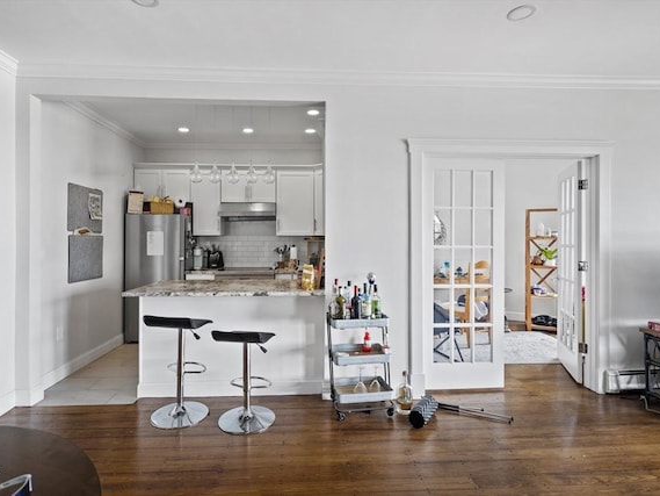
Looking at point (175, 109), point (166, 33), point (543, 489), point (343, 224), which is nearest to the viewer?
point (543, 489)

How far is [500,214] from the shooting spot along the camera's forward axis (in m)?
3.71

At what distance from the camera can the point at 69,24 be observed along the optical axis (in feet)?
8.63

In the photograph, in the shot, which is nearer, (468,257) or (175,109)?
(468,257)

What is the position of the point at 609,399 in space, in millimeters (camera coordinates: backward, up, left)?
(-3494, -1251, -2317)

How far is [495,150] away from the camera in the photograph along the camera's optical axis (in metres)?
3.51

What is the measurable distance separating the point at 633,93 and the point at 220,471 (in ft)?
14.2

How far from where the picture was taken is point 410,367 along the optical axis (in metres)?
3.51

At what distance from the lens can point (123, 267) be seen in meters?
5.18

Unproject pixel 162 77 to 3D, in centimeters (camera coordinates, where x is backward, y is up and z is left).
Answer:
(-328, 136, 133)

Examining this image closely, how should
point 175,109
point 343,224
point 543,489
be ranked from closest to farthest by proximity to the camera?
point 543,489
point 343,224
point 175,109

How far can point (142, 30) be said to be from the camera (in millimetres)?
2716

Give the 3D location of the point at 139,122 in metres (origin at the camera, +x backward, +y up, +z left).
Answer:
(-4.87, 1.49, 2.26)

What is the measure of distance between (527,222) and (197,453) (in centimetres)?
590

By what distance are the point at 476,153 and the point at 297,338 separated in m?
2.18

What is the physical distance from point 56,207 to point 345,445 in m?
3.25

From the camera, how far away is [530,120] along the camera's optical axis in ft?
11.6

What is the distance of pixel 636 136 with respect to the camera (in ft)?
11.9

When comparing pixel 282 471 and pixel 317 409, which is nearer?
pixel 282 471

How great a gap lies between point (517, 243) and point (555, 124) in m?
3.60

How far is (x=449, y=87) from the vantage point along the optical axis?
3.48m

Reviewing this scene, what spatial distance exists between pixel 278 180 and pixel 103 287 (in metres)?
2.57

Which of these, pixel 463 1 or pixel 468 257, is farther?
pixel 468 257
